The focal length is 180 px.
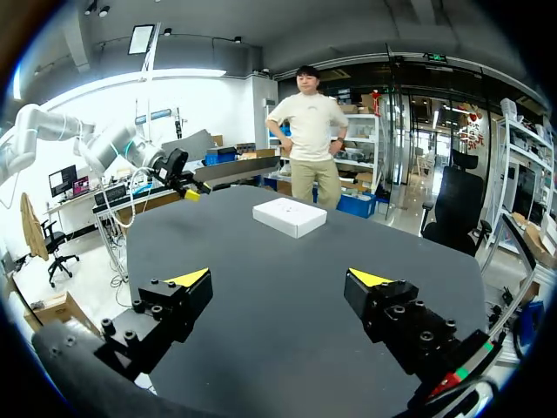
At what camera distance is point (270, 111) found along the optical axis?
3.711 meters

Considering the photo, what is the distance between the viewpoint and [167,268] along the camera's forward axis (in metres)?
0.355

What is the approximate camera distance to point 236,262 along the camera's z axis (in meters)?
0.393

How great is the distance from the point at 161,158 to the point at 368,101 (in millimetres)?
2698

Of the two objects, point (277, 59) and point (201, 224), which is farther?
point (277, 59)

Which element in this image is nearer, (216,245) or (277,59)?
(216,245)

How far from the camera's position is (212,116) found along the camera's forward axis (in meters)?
3.264

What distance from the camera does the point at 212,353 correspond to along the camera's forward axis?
0.603 ft

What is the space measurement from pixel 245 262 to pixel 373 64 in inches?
169.74

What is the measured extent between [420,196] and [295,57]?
392.4cm

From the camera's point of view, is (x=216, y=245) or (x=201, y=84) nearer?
(x=216, y=245)

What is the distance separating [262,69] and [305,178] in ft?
11.354

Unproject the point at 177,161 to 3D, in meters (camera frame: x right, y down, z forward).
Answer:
(-0.293, -0.137, 0.453)

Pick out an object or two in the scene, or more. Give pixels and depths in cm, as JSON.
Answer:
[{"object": "box", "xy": [289, 217], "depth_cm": 53.4}]

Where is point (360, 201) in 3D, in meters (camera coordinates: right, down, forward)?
(1.063, -0.106, 2.269)

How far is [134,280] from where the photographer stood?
11.62 inches

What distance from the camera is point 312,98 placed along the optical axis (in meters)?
1.211

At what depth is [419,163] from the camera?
4205mm
